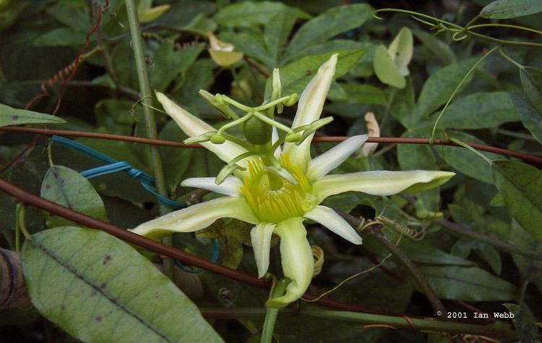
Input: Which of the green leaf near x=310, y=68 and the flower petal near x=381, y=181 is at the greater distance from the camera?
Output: Looks like the green leaf.
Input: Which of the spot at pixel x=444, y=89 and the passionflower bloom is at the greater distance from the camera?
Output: Looks like the spot at pixel x=444, y=89.
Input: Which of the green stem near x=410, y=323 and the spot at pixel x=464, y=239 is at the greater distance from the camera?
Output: Looks like the spot at pixel x=464, y=239.
